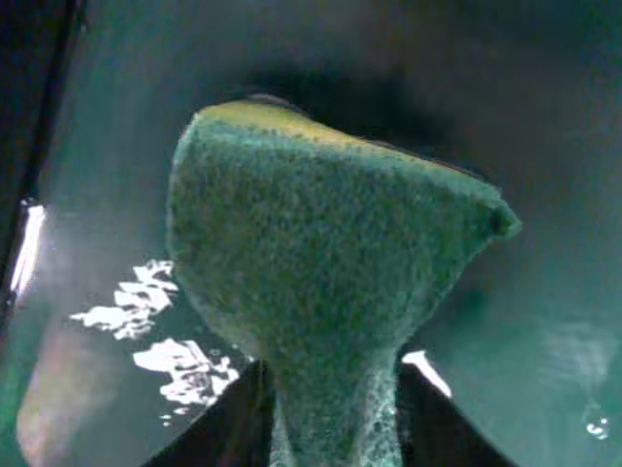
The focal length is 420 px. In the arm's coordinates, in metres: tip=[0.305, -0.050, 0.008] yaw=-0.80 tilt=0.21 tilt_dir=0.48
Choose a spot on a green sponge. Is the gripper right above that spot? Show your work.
Green sponge: at (318, 234)
Going straight down, the gripper lands at: (326, 351)
Offset right in the image ≈ -0.003 m
Offset up in the image ≈ 0.037 m
Image right, in the arm's axes = (cos(yaw), sin(yaw)) = (cos(-0.80), sin(-0.80)) = (0.697, -0.717)
Image up, in the arm's axes = (-sin(yaw), cos(yaw)) = (0.717, 0.697)
Move = offset right · image right + offset up · image up = -0.003 · (0.697, -0.717) + 0.037 · (0.717, 0.697) = (0.024, 0.028) m
New position = tip + move = (0.305, -0.050) + (0.024, 0.028) = (0.329, -0.022) m
Length of the move = √(0.024² + 0.028²) = 0.037 m
Lined up (within 0.02 m)? 0.037 ≥ 0.02, so no
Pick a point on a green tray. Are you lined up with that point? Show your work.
Green tray: at (591, 156)
Going straight down, the gripper lands at: (326, 351)
Offset right in the image ≈ 0.061 m
Offset up in the image ≈ 0.050 m
Image right, in the arm's axes = (cos(yaw), sin(yaw)) = (cos(-0.80), sin(-0.80)) = (0.697, -0.717)
Image up, in the arm's axes = (-sin(yaw), cos(yaw)) = (0.717, 0.697)
Move = offset right · image right + offset up · image up = 0.061 · (0.697, -0.717) + 0.050 · (0.717, 0.697) = (0.078, -0.009) m
New position = tip + move = (0.305, -0.050) + (0.078, -0.009) = (0.383, -0.059) m
Length of the move = √(0.078² + (-0.009)²) = 0.079 m
Lined up (within 0.02 m)? 0.079 ≥ 0.02, so no
